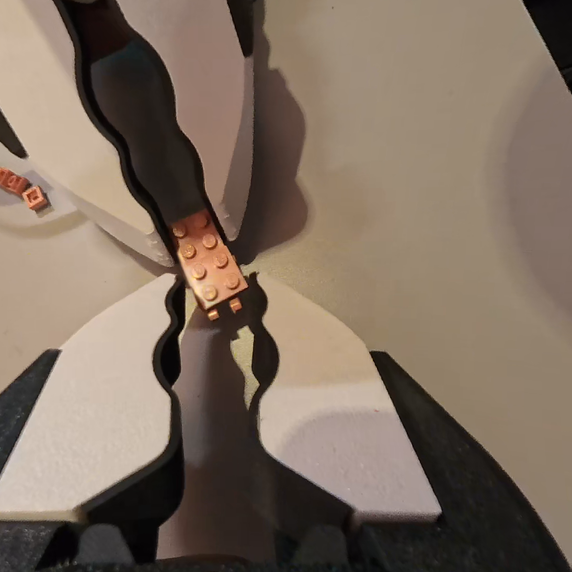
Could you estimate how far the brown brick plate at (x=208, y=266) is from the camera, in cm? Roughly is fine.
approx. 14 cm

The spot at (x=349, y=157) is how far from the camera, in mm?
approx. 175 mm

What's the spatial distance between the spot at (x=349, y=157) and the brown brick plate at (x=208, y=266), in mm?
approx. 75 mm

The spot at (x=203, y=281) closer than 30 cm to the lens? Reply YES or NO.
YES

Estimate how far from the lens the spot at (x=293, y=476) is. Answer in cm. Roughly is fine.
approx. 7 cm

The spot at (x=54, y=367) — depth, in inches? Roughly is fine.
approx. 3 in

